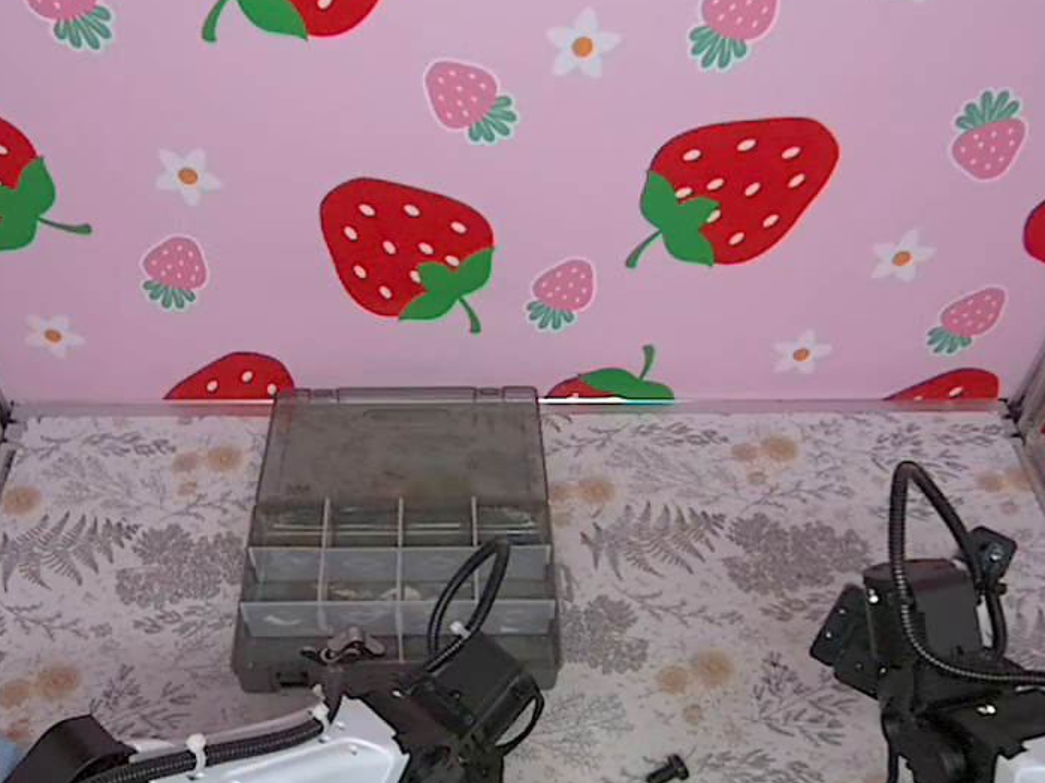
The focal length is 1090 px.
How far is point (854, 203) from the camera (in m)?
1.080
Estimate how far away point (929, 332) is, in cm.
120.2
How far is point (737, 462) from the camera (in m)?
1.196
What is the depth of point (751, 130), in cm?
99.6
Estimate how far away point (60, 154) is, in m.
1.029
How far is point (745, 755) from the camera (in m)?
0.969
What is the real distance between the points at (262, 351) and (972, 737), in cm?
84.2
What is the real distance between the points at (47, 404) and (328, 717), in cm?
80.6
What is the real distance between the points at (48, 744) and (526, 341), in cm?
80.6
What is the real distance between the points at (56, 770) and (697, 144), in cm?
82.2
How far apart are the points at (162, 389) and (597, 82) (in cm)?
59.5
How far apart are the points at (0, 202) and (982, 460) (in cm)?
105.9
